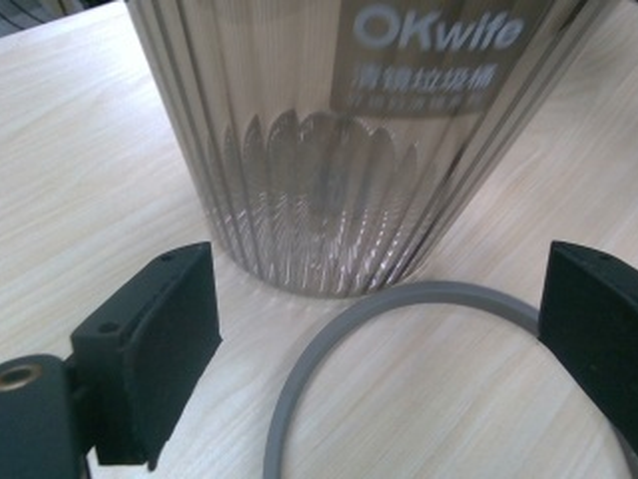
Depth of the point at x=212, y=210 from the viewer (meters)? 0.232 m, roughly.
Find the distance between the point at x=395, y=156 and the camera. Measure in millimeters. 146 mm or so.
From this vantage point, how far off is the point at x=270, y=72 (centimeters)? Around 12.3 cm.
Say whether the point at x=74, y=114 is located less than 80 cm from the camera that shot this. Yes
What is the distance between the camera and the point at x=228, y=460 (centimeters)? Roughly 22.2 cm from the viewpoint.
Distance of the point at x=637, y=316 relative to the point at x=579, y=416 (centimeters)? Close to 22.4 cm.
